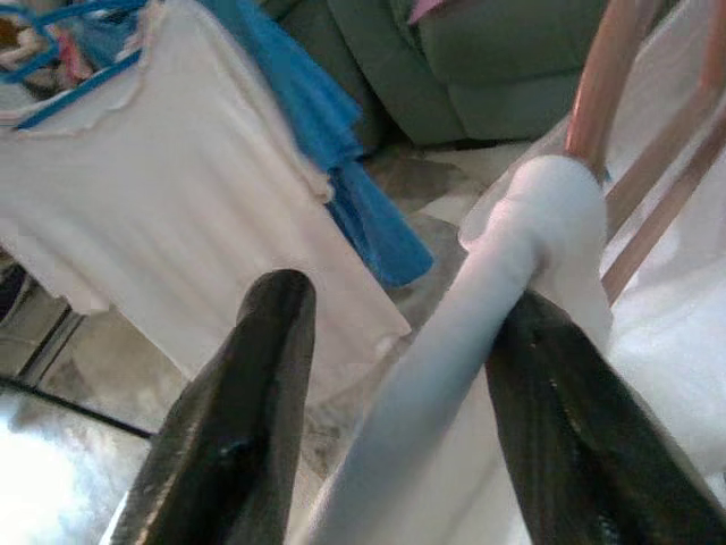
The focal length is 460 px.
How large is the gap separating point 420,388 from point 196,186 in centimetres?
61.2

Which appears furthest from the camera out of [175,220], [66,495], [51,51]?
[66,495]

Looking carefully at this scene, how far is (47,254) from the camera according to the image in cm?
59.8

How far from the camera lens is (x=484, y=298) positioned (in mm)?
84

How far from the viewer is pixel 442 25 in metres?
0.899

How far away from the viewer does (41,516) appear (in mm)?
1068

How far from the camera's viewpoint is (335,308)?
0.816 m

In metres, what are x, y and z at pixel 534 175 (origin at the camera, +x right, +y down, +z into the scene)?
(0.039, -0.022, 0.105)

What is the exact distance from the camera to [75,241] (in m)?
0.595

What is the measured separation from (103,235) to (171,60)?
0.798ft

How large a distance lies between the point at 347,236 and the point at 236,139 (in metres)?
0.288

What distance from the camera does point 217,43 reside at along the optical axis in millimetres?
561

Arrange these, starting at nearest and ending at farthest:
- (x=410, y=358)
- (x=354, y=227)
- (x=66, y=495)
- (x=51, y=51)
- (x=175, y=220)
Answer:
(x=410, y=358), (x=51, y=51), (x=175, y=220), (x=354, y=227), (x=66, y=495)

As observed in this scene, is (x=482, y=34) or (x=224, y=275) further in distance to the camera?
(x=482, y=34)

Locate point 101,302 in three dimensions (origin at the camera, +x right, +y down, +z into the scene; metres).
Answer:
(-0.386, 0.046, 0.663)

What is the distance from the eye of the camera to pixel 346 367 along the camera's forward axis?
35.81 inches

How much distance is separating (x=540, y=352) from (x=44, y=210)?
662mm

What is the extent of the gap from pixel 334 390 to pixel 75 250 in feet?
1.758

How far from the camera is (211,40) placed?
0.557 meters

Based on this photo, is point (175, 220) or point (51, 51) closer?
point (51, 51)

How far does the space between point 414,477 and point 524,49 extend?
98.1cm

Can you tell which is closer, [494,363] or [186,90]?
[494,363]

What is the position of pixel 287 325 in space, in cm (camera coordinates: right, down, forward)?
(-1.3, 0.9, 7.7)
